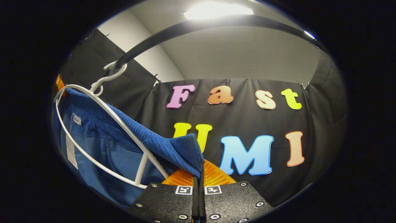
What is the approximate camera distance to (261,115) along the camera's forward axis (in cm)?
64.0

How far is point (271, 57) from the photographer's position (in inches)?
54.97

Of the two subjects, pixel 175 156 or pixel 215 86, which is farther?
pixel 215 86

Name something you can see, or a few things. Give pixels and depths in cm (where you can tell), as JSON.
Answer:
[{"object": "blue clothes", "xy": [154, 143], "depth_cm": 10.1}, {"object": "hanger", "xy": [102, 129]}]

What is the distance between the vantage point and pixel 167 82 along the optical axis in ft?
3.873

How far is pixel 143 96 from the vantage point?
108.7cm

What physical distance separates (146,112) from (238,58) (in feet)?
7.479

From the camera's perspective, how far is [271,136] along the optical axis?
52.2 cm

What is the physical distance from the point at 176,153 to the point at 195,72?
10.019 ft

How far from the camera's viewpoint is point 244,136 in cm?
60.1

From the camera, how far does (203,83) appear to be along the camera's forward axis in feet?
3.316

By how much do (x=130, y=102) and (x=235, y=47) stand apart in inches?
89.16

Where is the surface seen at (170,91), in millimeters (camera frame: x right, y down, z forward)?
(-326, -293, 1077)

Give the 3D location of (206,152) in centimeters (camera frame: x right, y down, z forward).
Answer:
(5.1, 29.5, 62.9)

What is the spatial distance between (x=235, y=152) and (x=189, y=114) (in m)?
0.498

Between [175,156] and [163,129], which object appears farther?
[163,129]

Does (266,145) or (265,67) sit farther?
(265,67)

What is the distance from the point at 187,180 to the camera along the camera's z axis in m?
0.082
